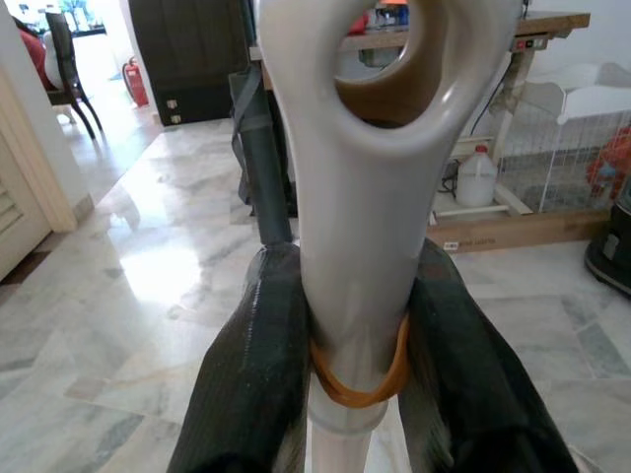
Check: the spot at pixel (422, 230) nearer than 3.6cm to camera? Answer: nope
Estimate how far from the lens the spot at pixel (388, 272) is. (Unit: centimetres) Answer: 6.5
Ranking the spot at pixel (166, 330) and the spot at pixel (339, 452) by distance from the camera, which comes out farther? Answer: spot at pixel (166, 330)
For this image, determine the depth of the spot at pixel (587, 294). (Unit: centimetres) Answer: 118.8
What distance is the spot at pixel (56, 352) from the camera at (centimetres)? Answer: 119.1
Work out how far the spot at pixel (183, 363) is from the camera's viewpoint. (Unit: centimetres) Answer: 110.4
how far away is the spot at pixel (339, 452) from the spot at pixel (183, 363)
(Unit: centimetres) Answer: 110.1
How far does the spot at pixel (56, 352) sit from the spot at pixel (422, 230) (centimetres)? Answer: 142.2
